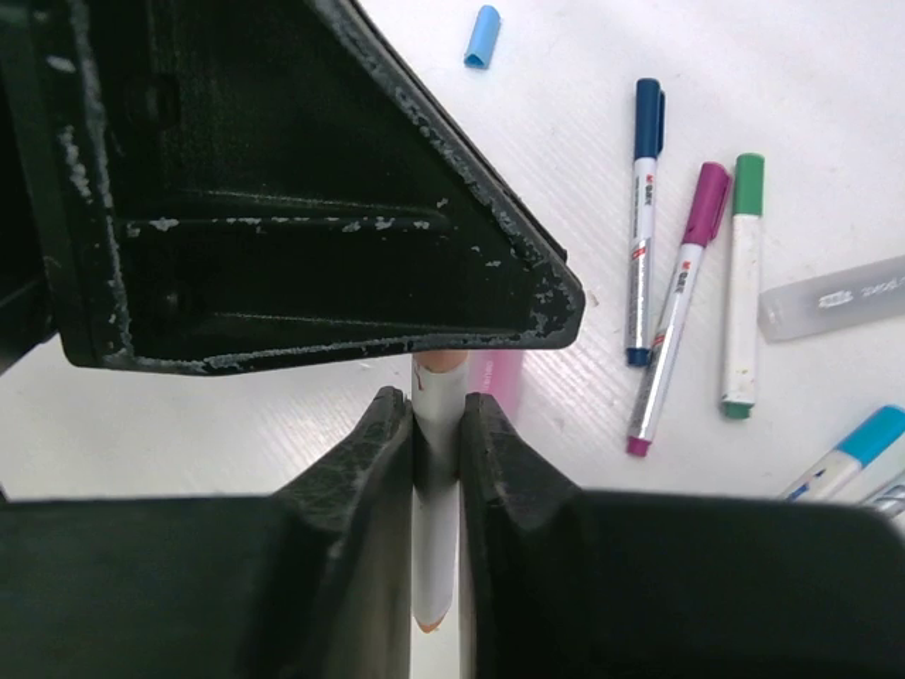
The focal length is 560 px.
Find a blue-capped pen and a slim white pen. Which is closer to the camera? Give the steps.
Blue-capped pen: pixel (648, 95), depth ≈ 26.7 cm
Slim white pen: pixel (439, 371), depth ≈ 13.4 cm
Compare the depths: 13.4 < 26.7
Closer: slim white pen
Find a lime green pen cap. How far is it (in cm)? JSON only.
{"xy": [750, 163], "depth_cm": 25.4}
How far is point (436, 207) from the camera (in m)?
0.090
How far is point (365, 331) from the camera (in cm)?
9.5
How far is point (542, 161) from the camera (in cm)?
28.0
